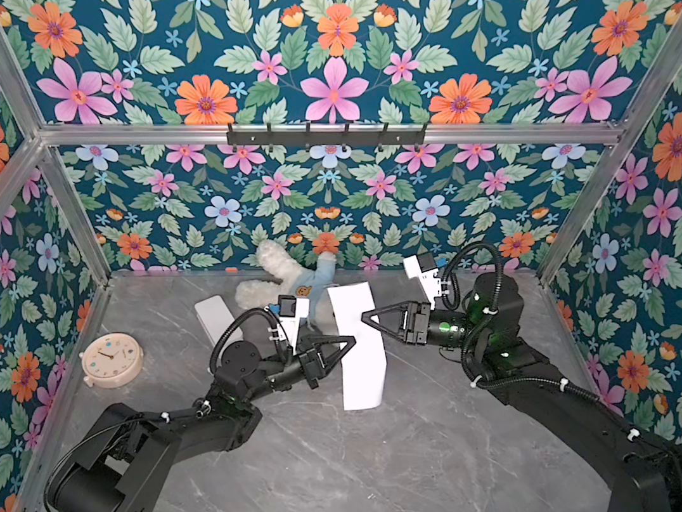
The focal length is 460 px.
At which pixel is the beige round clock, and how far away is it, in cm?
(109, 360), 102.4 cm
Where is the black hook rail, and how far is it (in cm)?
(269, 137), 93.5 cm
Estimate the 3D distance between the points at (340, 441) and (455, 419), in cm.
24.9
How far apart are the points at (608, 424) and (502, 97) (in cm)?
67.6
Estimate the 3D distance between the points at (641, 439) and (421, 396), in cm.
53.9
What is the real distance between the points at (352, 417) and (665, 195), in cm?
72.9
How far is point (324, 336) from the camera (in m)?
0.757
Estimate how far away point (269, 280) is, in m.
1.129
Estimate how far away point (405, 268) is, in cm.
72.2
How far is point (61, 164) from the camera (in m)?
1.013
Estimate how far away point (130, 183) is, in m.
1.050
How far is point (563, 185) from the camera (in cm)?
106.6
